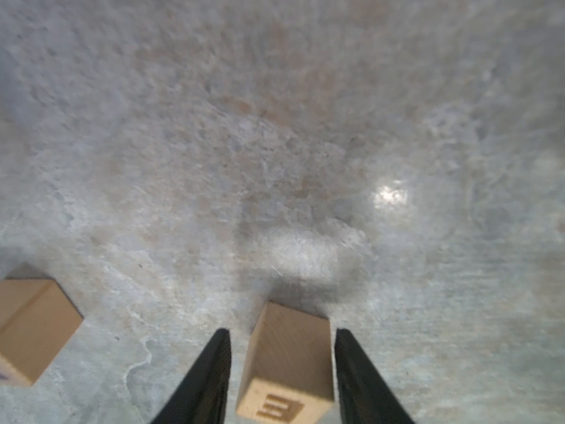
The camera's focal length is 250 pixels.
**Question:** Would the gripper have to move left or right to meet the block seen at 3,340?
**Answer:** left

